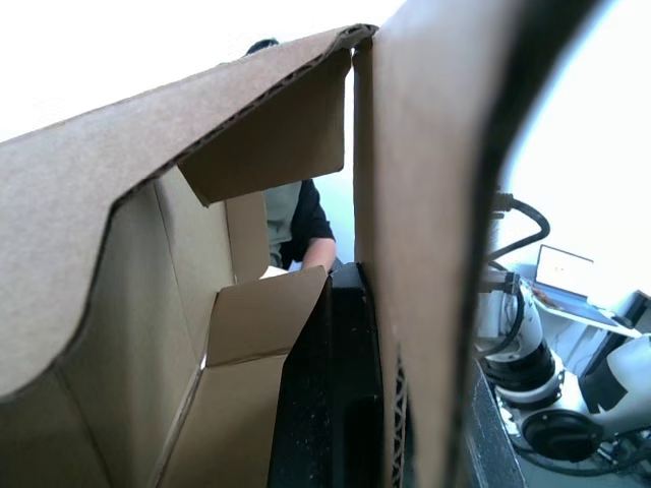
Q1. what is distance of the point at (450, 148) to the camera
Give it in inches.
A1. ~1.8 inches

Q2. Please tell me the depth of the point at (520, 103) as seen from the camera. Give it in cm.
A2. ~3.5 centimeters

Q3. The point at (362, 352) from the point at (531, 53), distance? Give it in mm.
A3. ~49 millimeters

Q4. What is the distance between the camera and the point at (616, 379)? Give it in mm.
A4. ~348 millimeters

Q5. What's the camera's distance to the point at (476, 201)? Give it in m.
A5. ~0.042 meters

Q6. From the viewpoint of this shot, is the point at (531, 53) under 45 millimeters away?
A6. Yes

